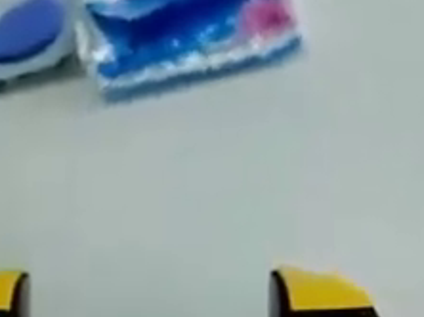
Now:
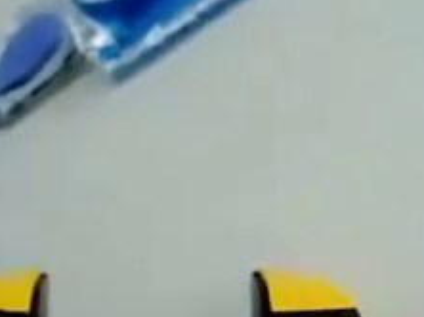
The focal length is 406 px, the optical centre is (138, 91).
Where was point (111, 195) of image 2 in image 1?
[75, 211]
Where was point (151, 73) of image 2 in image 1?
[149, 104]
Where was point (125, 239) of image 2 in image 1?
[78, 258]
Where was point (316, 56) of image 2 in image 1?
[304, 154]
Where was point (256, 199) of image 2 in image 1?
[211, 266]
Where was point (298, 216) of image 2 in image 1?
[244, 295]
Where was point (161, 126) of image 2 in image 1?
[140, 164]
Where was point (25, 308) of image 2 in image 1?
on the gripper
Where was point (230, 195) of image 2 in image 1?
[187, 254]
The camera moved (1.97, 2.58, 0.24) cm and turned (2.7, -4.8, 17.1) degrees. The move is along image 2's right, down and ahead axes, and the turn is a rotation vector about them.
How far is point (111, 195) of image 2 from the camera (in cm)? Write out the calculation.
Match in image 1: (75, 211)
Lens distortion: too large to triangulate
Depth by eye ≈ 21.3 cm
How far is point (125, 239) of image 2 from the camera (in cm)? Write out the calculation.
Match in image 1: (78, 258)
Lens distortion: too large to triangulate
Depth by eye ≈ 19.1 cm
